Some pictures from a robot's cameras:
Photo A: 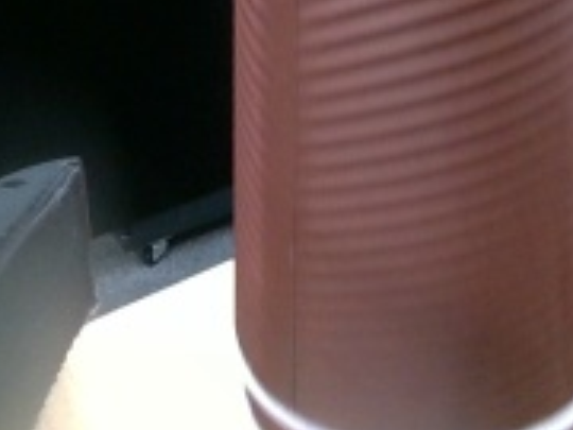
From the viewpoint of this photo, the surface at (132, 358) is fifty-six centimetres away.
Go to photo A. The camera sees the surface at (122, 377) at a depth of fifty-four centimetres.
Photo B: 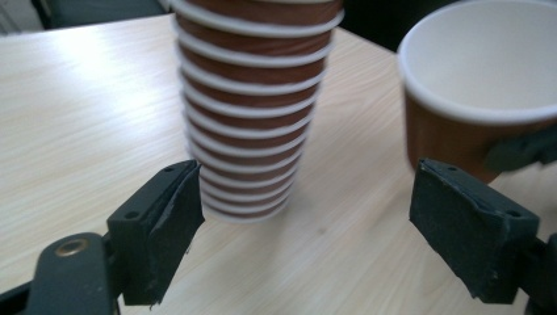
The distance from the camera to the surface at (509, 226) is six centimetres.
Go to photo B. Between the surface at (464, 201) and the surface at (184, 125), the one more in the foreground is the surface at (464, 201).
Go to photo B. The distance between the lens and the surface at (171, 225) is eight centimetres.
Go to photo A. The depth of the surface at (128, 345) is fifty-eight centimetres.
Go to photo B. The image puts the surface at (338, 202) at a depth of twenty-five centimetres.
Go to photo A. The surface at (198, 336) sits fifty-eight centimetres from the camera.
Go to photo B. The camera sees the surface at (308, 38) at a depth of thirteen centimetres.
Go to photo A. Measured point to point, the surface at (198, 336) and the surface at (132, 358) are six centimetres apart.
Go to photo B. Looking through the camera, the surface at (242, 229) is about twenty-two centimetres away.
